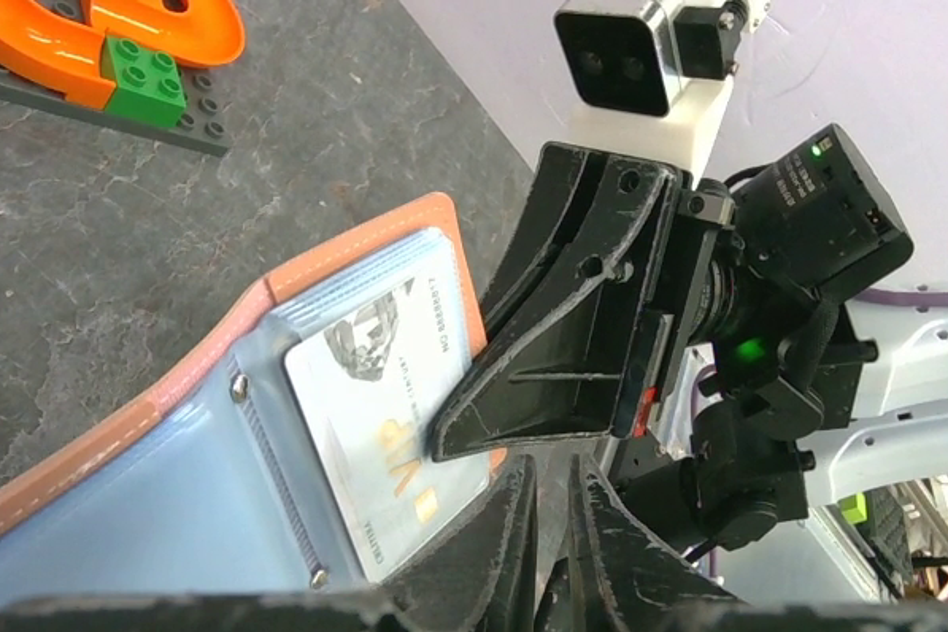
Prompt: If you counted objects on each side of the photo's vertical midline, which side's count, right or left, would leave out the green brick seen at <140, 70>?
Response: Right.

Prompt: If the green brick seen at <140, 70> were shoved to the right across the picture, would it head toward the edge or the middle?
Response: The middle.

